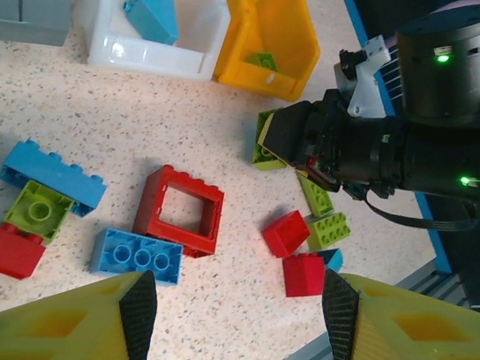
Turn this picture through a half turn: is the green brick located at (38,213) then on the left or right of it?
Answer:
right
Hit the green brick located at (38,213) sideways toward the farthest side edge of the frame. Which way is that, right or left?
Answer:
right
